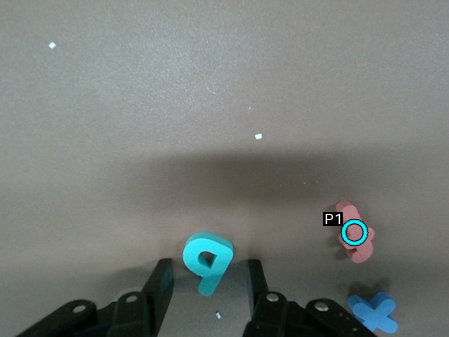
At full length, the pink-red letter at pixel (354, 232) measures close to 3.4 centimeters.
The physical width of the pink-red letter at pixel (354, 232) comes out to 1.6 centimeters.
